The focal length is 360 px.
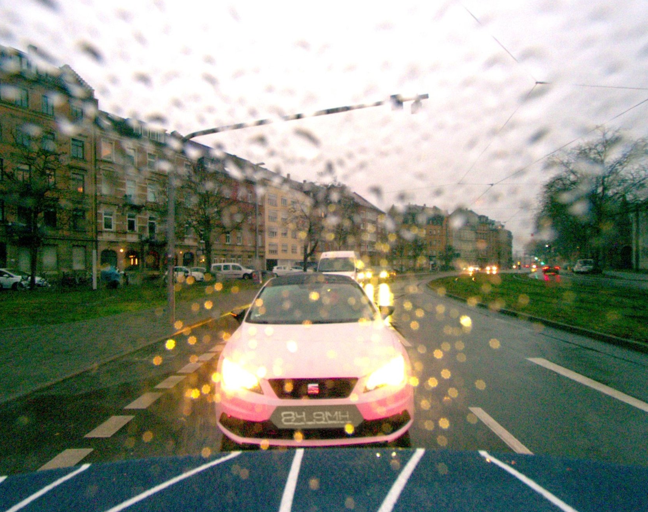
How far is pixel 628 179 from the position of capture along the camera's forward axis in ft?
149

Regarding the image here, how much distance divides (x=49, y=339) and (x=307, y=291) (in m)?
6.94

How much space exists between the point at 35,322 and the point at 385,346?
11.2 m

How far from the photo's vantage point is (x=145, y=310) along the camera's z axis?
12.7m

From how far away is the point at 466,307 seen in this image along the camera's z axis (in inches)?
528

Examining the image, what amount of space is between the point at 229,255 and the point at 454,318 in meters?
43.8

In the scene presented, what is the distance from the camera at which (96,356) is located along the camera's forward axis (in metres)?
6.61

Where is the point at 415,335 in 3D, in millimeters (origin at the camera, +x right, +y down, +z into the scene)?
(2096, 1870, 8424)

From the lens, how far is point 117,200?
36.8 meters

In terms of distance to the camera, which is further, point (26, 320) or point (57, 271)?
point (57, 271)

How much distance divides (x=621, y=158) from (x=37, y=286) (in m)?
54.9

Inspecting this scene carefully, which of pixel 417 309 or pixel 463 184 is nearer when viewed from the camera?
pixel 417 309

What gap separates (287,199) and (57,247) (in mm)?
38024

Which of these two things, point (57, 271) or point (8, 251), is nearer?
point (8, 251)

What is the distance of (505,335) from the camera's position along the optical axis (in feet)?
27.1

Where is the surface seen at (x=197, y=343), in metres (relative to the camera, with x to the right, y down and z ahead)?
(-2.99, 2.06, 8.08)

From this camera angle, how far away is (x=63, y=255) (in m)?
32.1

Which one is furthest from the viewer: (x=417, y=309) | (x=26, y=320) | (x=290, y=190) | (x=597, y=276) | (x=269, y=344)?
(x=290, y=190)

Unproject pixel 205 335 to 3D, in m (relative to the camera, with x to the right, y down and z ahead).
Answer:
(-3.17, 2.09, 9.14)

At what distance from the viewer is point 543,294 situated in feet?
58.1

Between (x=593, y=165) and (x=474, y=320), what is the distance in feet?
153

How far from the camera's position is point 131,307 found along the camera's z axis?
13.7 metres

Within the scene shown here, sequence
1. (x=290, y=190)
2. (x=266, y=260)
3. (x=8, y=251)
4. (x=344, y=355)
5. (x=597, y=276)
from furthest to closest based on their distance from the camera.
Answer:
(x=290, y=190) → (x=266, y=260) → (x=597, y=276) → (x=8, y=251) → (x=344, y=355)
